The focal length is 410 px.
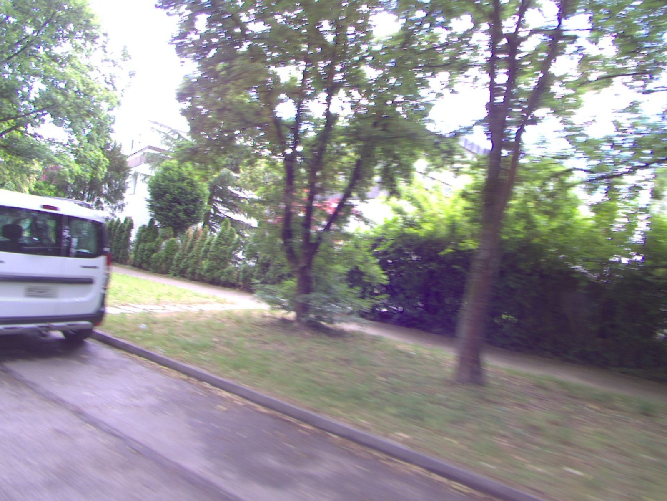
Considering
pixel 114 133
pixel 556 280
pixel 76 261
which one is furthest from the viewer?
pixel 114 133

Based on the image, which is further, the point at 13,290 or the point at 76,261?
the point at 76,261

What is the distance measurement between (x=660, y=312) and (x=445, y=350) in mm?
4367

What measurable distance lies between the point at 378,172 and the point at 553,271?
4586mm

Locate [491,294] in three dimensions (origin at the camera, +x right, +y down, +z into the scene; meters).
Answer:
(1.96, 0.52, 5.03)

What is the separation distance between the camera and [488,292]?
504cm

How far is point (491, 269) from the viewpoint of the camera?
5.05 metres

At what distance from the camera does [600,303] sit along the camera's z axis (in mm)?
9456

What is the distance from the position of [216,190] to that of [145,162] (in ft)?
22.5

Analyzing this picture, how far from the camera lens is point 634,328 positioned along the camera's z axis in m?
8.33

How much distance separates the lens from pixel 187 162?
8860mm

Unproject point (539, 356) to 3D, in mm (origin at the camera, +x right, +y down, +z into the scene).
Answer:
(4649, 2290, 9117)

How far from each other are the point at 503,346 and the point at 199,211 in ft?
42.2

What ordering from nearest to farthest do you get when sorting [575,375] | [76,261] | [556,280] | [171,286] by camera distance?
[76,261], [575,375], [556,280], [171,286]

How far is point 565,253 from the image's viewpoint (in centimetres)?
903

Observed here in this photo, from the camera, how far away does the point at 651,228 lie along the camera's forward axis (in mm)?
8714

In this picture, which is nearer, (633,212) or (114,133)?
(633,212)

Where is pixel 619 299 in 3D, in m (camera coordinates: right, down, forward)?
(5.92, 0.98, 8.36)

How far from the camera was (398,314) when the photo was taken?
38.7ft

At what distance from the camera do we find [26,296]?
178 inches

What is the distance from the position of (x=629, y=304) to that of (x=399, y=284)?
5354 mm

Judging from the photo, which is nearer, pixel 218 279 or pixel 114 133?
pixel 218 279

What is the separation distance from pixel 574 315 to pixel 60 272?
10.3 m
